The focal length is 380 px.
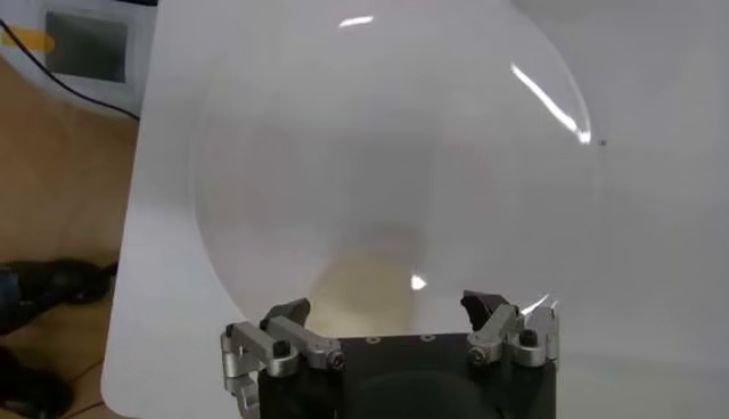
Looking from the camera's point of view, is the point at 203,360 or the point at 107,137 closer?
the point at 203,360

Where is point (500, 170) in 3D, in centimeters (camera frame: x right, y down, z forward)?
(10.9, -3.8, 30.9)

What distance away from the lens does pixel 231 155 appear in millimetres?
291

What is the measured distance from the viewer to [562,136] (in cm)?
30.9

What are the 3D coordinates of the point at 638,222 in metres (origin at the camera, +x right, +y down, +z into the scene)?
(0.235, 0.005, 0.324)

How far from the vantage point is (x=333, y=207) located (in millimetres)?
300

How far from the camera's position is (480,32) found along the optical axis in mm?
301

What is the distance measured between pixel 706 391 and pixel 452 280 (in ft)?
0.823

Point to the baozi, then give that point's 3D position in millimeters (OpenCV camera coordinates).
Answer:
(367, 293), at (0, 59, 290)

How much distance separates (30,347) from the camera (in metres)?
0.967

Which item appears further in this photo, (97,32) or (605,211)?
(97,32)

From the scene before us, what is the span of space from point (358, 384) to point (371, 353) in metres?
0.020

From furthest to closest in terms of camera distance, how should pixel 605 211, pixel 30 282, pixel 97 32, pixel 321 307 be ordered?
pixel 30 282 > pixel 97 32 > pixel 605 211 > pixel 321 307

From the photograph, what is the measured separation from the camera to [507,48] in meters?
0.302

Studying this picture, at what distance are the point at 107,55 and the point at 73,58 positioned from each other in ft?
0.223

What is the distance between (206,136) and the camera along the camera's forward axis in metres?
0.289

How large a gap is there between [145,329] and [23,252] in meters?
1.005

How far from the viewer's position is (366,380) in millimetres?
136
